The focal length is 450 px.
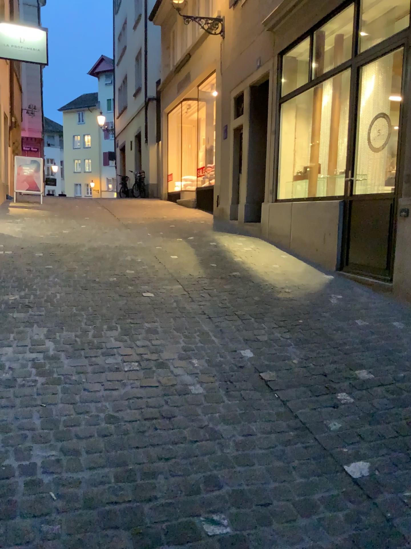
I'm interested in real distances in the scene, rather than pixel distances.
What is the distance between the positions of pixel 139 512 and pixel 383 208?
3.87 meters

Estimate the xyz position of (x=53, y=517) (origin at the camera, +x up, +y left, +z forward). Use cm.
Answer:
(-87, 53, 160)

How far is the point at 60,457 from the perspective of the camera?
1.91 metres

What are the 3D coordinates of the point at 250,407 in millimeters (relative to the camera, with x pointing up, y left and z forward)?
(-750, -248, 2447)

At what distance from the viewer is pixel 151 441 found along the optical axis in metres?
2.06

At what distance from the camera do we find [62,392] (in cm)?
242

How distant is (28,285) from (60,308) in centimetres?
80

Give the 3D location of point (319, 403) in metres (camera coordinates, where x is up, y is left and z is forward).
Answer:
(-0.75, -0.64, 2.54)

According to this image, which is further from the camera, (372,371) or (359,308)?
(359,308)

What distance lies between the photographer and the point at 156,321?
11.7 ft

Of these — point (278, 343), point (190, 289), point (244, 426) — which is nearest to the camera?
point (244, 426)

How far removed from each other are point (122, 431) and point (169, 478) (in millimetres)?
385

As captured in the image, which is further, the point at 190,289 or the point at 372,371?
the point at 190,289

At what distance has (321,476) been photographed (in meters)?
1.95

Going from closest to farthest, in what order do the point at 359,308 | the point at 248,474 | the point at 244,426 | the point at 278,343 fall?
the point at 248,474
the point at 244,426
the point at 278,343
the point at 359,308

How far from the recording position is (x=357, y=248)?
16.0 ft

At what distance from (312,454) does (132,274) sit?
127 inches

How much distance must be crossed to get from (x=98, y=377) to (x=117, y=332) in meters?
0.68

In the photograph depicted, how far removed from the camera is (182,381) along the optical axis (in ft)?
8.73

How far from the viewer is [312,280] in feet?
16.2

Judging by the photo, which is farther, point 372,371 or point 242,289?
point 242,289

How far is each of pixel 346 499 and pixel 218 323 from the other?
6.31 ft

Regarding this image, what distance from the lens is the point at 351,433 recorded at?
227 cm
